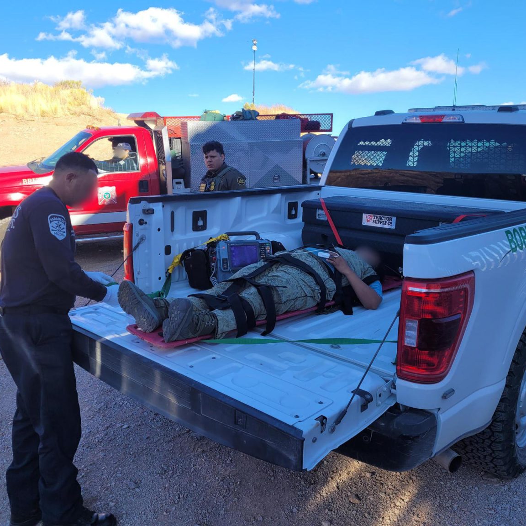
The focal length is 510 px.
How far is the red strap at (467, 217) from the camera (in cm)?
335.2
